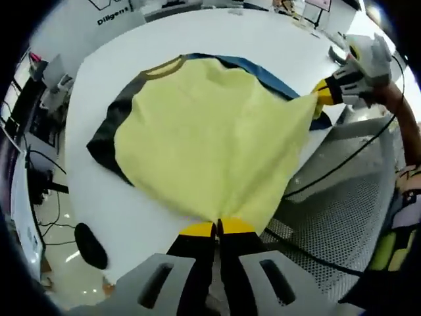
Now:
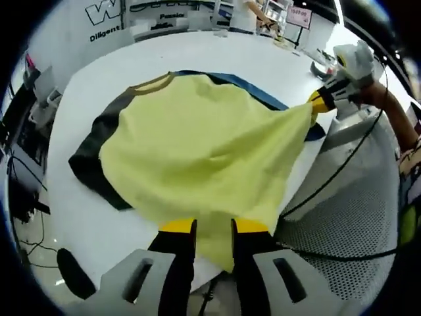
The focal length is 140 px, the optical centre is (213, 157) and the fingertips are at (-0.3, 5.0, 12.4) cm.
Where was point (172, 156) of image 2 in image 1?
[181, 142]
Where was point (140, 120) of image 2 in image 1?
[152, 105]
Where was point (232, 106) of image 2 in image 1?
[240, 92]
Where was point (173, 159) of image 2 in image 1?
[181, 145]
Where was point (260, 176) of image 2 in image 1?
[262, 166]
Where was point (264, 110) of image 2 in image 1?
[270, 98]
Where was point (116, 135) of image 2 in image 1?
[130, 121]
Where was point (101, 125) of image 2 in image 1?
[116, 111]
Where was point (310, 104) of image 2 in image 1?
[315, 95]
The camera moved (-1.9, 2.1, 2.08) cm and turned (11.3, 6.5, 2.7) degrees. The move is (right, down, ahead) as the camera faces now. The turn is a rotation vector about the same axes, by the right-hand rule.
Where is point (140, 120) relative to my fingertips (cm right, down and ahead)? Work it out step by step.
In image 1: (152, 105)
Lens distortion: too large to triangulate
Estimated depth ≈ 22.9 cm
Right of the camera ≈ -13.6 cm
Down from the camera ≈ -7.0 cm
From the fingertips = (right, down, depth) - fingertips = (-13.6, -7.0, 22.9) - (-0.3, 5.0, 12.4) = (-13.3, -12.0, 10.5) cm
If I closed now, would that point be between the fingertips? no
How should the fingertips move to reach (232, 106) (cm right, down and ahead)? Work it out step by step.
In image 1: (240, 92)
Lens distortion: too large to triangulate
Estimated depth ≈ 27.6 cm
Right of the camera ≈ 4.0 cm
Down from the camera ≈ -10.7 cm
From the fingertips = (right, down, depth) - fingertips = (4.0, -10.7, 27.6) - (-0.3, 5.0, 12.4) = (4.3, -15.7, 15.2) cm
If I closed now, would that point be between the fingertips? no
